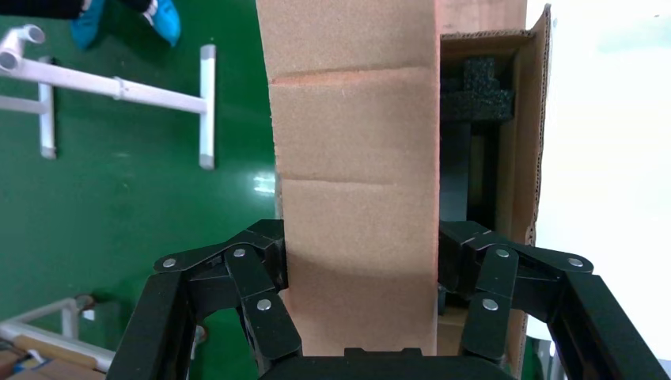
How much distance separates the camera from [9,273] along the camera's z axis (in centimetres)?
219.1

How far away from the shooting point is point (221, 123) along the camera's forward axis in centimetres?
148.8

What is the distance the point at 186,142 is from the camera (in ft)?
5.137

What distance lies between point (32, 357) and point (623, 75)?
75.74 inches

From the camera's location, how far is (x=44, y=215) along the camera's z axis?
199.2 cm

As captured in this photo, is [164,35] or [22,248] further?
[22,248]

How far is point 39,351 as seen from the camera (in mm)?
1326

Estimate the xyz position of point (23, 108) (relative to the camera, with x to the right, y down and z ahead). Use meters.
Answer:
(-1.613, -0.440, 1.758)

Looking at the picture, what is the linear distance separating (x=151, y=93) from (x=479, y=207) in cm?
108.7

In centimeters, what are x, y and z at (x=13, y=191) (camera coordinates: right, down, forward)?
(-194.0, -1.8, 205.2)

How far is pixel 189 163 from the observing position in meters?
1.579

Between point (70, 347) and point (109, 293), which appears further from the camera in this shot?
point (109, 293)

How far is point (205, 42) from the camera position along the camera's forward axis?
1.447 m

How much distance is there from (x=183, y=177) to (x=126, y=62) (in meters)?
0.612

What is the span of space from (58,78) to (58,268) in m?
1.636

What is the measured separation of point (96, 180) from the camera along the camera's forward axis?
1.805 m

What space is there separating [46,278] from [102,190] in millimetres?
804

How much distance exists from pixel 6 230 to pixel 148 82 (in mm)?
1502

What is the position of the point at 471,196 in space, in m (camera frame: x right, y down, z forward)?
(0.264, 0.005, 0.669)

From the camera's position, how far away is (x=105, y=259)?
6.171 feet
